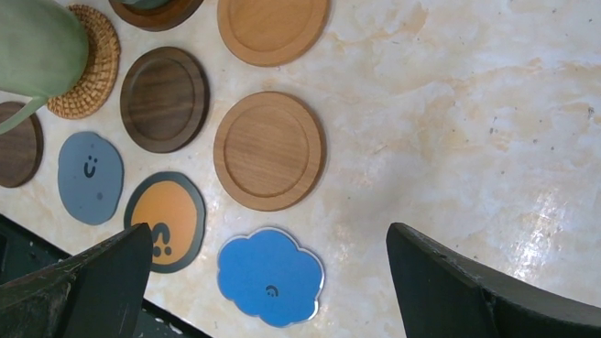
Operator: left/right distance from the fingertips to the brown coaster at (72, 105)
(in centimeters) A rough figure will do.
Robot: 19 cm left.
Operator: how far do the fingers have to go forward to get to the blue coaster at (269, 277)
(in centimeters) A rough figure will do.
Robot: 6 cm.
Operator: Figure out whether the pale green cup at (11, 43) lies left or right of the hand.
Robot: Left.
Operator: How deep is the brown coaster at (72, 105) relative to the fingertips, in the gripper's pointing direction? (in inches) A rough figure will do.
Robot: 8 in.
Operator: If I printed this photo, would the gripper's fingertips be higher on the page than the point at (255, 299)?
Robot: Yes.
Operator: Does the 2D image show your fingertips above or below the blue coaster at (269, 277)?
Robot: Above.
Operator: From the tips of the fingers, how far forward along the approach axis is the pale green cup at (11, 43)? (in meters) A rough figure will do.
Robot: 0.18 m.
